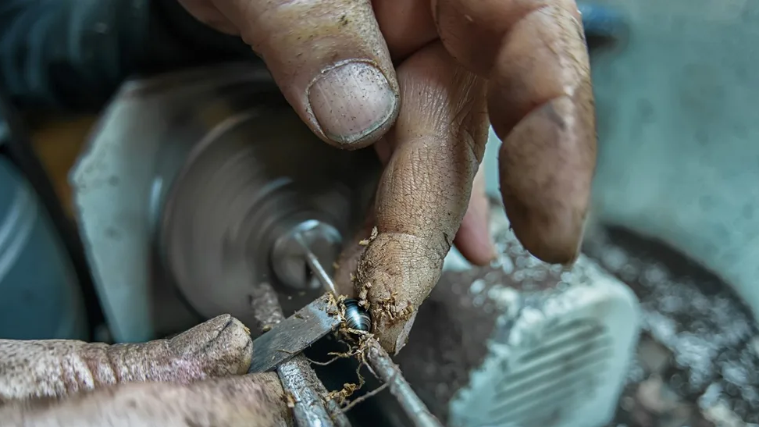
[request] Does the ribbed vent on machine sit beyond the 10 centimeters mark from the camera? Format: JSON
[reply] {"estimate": true}
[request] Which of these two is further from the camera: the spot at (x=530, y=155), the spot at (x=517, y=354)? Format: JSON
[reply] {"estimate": "spot at (x=517, y=354)"}
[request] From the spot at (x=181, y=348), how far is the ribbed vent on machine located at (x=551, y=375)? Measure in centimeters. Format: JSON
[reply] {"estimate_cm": 10.0}
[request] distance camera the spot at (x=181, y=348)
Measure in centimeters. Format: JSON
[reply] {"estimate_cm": 10.6}
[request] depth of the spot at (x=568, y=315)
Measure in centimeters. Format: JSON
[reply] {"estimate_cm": 17.0}
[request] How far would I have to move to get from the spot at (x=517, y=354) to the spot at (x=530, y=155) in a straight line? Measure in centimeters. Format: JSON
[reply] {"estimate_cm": 7.2}
